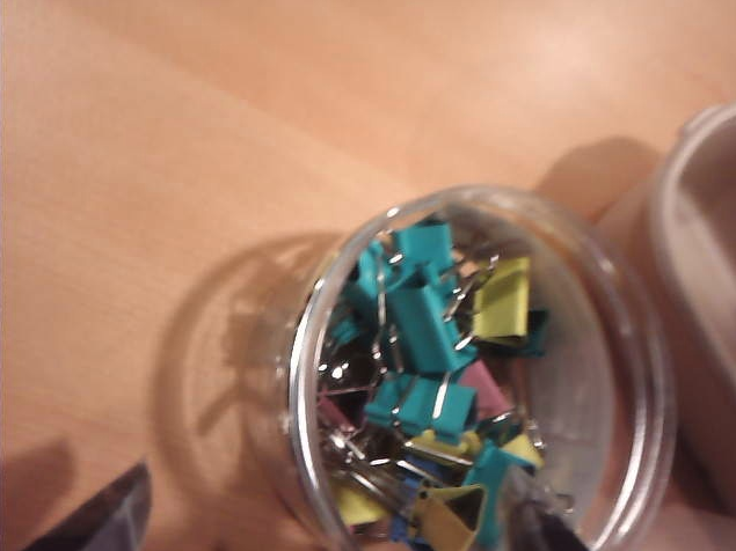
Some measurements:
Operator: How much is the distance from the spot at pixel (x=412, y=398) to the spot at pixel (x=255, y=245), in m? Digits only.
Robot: 0.071
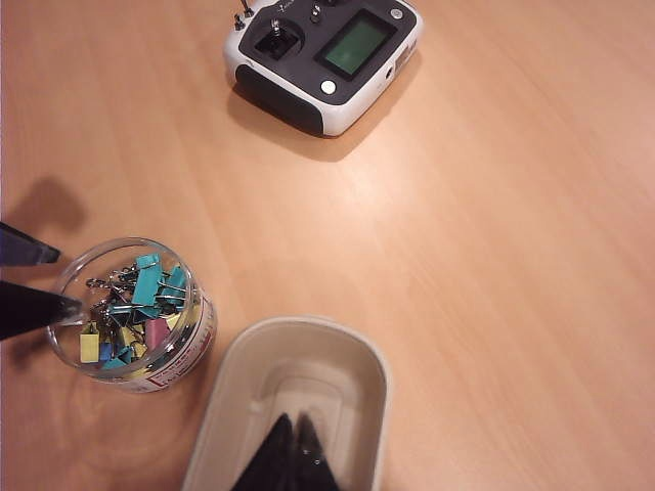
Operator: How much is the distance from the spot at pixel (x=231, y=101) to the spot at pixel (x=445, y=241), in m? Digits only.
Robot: 0.264
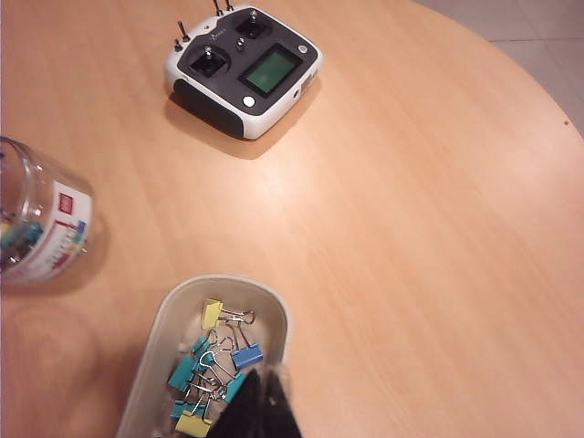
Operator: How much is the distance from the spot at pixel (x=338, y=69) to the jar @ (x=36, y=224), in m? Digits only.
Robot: 0.443
